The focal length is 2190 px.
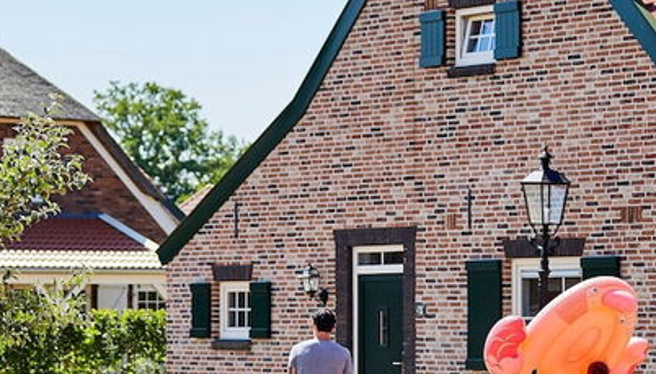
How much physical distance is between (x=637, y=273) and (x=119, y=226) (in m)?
29.1

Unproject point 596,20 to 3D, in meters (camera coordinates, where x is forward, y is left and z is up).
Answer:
(24.10, -2.96, 1.84)

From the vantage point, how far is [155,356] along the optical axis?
32814 millimetres

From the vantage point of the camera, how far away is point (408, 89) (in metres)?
26.3

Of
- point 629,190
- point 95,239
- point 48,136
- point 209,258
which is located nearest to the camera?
point 48,136

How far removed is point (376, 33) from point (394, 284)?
3.10 meters

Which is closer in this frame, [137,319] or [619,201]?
[619,201]

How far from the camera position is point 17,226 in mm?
15824

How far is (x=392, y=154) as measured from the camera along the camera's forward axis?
26392 millimetres

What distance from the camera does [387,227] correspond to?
1035 inches

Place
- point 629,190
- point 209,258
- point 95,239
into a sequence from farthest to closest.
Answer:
point 95,239, point 209,258, point 629,190

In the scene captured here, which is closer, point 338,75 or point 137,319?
point 338,75

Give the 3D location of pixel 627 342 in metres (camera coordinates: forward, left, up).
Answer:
(17.22, -2.37, -1.23)

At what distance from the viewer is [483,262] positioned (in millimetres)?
24905

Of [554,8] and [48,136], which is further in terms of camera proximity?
[554,8]

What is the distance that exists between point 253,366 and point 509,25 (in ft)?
19.4

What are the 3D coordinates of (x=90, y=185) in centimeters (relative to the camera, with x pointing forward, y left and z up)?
(5189, 562, 4)

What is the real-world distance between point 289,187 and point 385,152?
5.65 ft

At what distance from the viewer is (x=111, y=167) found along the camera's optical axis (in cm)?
5248

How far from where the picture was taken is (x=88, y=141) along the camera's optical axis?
52377mm

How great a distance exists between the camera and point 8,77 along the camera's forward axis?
5434 cm

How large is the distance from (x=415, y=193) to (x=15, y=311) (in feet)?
34.1

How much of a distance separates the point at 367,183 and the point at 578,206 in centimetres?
342
